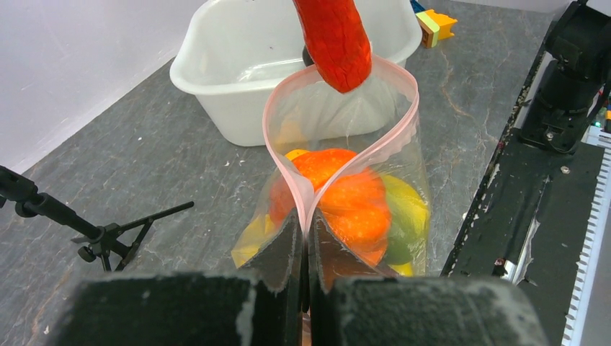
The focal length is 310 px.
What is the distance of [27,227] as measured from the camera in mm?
495

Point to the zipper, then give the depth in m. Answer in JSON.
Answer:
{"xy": [269, 122], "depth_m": 0.184}

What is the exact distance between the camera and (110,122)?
622mm

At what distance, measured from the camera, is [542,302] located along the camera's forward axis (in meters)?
0.322

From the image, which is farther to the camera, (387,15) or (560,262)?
(387,15)

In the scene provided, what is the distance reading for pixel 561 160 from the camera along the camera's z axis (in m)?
0.415

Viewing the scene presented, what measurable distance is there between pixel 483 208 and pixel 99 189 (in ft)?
1.933

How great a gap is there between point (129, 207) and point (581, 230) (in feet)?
2.019

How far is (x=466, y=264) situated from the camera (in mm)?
360

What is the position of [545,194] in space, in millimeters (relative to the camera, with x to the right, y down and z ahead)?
(298, 26, 391)

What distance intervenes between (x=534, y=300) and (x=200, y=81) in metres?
0.520

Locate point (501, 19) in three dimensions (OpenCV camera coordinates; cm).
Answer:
(38.8, -31.3, 62.5)

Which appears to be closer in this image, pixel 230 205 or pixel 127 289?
pixel 127 289

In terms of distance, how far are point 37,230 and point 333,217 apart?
1.830 ft

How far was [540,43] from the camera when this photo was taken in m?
0.566

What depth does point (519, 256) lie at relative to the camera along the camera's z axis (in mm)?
354

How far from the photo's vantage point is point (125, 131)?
1.963 feet
